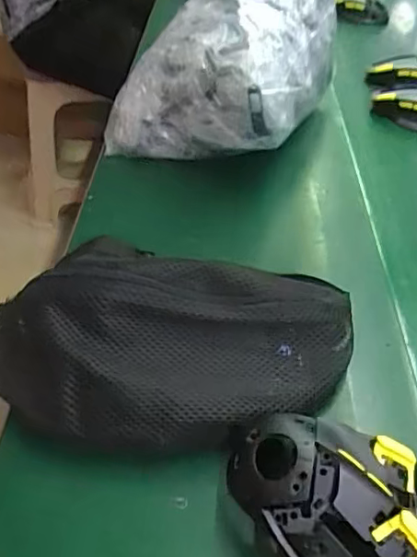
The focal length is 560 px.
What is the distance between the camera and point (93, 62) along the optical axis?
52.27 inches

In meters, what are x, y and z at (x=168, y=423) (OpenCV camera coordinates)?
(-0.026, 0.094, 0.370)

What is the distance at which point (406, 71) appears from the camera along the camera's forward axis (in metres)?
0.783

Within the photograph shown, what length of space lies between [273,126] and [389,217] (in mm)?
161

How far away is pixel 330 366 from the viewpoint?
0.408 m

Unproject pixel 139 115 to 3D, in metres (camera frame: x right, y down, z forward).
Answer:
(-0.077, -0.181, 0.615)

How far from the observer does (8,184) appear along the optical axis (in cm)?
172.8

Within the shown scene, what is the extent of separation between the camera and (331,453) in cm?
32.1

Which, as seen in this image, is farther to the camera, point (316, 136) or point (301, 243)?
point (316, 136)

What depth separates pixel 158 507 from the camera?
1.187 ft

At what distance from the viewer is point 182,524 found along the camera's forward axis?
356 millimetres

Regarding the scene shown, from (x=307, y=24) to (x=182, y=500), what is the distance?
1.642 feet

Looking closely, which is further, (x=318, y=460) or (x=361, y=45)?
(x=361, y=45)

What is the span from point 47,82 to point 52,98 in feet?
0.134

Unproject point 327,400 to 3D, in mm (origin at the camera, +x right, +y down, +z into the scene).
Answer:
(83, 85, 400)

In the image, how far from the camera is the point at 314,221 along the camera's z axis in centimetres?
56.7

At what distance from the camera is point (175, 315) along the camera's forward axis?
15.61 inches

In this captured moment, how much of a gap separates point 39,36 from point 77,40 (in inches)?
4.52

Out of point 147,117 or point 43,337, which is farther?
point 147,117

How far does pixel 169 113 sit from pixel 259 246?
0.565 feet

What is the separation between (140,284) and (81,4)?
109.0cm

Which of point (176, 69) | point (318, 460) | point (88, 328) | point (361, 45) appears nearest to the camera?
point (318, 460)

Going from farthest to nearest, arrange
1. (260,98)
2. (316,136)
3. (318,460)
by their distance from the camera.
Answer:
1. (316,136)
2. (260,98)
3. (318,460)
